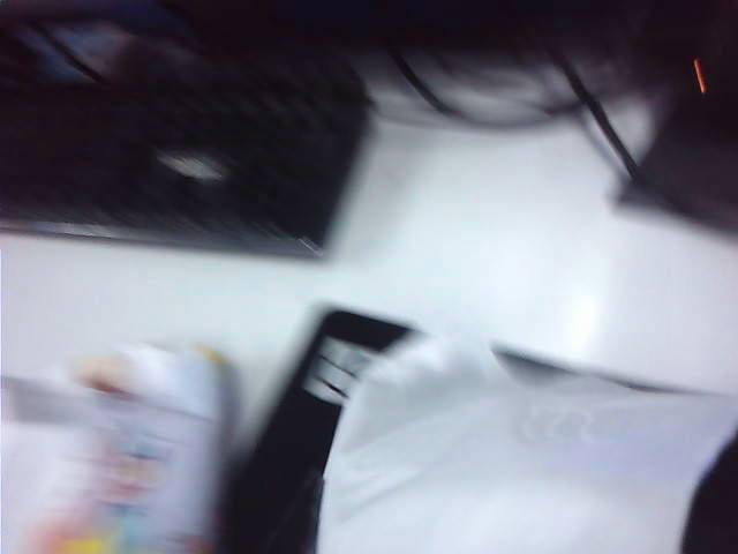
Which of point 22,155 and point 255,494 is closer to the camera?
point 255,494

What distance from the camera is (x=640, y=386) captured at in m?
0.26

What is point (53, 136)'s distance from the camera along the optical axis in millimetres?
409

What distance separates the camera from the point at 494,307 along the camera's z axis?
11.90 inches

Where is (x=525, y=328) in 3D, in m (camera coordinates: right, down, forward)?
(0.083, 0.029, 0.291)

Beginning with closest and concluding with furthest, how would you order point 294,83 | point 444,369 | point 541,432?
point 541,432, point 444,369, point 294,83

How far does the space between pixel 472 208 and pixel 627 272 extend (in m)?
0.10

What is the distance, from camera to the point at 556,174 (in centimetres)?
35.2

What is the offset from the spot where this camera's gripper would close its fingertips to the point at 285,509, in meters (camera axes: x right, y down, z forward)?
(-0.035, 0.077, 0.162)

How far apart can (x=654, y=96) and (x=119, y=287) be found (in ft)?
1.29

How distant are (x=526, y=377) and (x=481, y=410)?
0.113 feet

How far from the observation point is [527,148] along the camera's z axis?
1.216 ft

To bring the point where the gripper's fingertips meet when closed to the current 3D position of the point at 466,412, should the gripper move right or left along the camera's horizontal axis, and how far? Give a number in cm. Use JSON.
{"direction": "right", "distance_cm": 5.3}

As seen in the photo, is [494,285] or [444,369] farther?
[494,285]

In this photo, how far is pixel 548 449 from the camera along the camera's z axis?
0.744ft

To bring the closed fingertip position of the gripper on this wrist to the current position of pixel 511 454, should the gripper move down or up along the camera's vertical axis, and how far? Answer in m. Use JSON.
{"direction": "down", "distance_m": 0.040}

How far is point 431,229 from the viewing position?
34.4 cm

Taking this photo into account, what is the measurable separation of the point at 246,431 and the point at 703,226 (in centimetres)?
28.1

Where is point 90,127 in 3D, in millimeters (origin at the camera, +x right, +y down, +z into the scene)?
(-218, -113, 404)

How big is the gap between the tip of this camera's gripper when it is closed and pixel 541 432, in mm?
166

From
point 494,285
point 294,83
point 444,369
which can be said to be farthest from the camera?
point 294,83

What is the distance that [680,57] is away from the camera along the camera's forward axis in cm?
37.7

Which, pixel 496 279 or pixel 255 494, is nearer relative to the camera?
pixel 255 494

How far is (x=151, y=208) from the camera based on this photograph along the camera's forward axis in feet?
1.14

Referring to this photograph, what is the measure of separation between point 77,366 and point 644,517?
0.32 m

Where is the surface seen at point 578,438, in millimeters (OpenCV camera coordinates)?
(88, 70, 228)

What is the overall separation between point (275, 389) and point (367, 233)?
11.9cm
